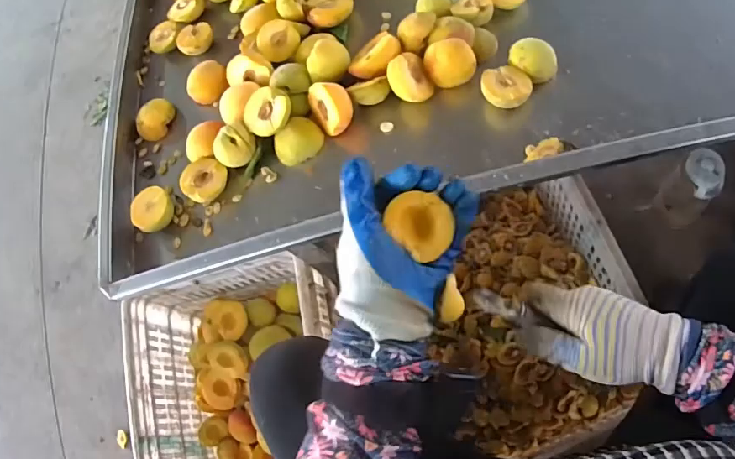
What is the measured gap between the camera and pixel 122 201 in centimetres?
71.1

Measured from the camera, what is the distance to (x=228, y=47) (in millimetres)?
792

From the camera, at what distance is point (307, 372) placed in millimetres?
453

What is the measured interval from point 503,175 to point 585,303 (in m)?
0.185

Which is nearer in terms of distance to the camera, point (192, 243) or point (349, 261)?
point (349, 261)

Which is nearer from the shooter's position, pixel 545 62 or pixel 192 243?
pixel 545 62

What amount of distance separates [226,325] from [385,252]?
2.056 ft

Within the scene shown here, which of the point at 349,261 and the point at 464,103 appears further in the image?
the point at 464,103

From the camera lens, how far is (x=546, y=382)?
696mm

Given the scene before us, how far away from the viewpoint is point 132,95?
796 millimetres

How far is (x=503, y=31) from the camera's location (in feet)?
2.196

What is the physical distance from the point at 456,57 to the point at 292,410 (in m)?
0.438

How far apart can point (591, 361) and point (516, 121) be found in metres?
0.343

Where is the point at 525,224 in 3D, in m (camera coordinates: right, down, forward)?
(0.287, -0.012, 0.920)

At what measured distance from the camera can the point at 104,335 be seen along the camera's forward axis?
48.98 inches

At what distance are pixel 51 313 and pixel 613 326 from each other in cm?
151.8

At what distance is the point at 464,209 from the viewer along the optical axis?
1.354 ft

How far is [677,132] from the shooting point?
48.5cm

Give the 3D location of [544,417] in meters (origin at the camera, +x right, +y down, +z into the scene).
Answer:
(0.257, 0.274, 0.691)

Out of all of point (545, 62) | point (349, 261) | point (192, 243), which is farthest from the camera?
point (192, 243)

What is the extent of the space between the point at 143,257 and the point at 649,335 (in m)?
0.646

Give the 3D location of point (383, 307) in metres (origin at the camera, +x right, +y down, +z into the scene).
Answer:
(0.012, 0.055, 0.368)

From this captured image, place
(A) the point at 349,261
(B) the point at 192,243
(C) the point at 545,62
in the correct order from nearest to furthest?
1. (A) the point at 349,261
2. (C) the point at 545,62
3. (B) the point at 192,243
